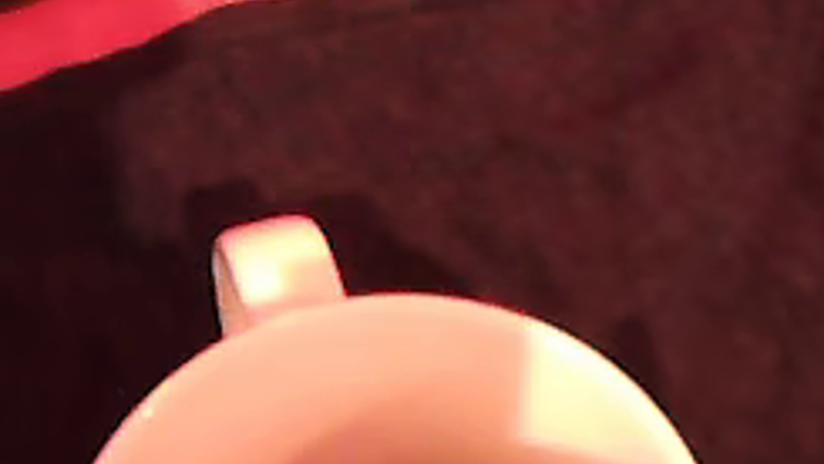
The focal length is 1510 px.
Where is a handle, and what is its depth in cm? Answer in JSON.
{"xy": [270, 263], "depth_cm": 21.2}
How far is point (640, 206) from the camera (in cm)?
30.4
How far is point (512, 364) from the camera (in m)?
0.20
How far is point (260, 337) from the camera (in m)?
0.19
